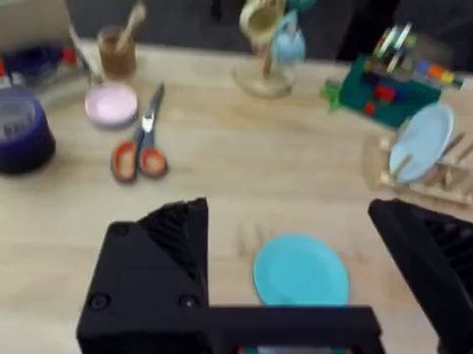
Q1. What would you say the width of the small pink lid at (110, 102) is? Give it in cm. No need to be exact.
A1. about 8 centimetres

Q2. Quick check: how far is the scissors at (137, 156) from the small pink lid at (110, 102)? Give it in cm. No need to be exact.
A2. about 12 centimetres

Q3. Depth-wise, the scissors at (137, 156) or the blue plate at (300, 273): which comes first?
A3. the blue plate

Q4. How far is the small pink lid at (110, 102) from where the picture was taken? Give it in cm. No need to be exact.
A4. about 56 centimetres

